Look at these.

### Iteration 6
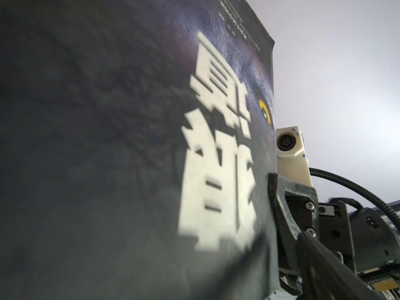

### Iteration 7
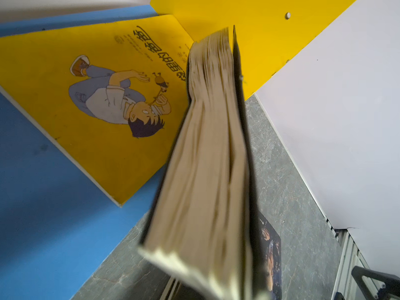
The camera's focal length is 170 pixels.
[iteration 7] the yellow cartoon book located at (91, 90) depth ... 7 inches.
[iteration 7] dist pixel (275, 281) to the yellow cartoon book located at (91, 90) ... 18 inches.
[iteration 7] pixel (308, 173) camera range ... 22 inches.
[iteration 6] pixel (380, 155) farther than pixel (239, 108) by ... 16 inches.
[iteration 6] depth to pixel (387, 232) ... 5 inches.
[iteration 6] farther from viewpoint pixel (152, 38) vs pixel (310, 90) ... Pixel (310, 90).
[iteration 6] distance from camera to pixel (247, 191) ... 4 inches.
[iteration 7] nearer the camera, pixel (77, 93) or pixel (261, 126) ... Pixel (77, 93).
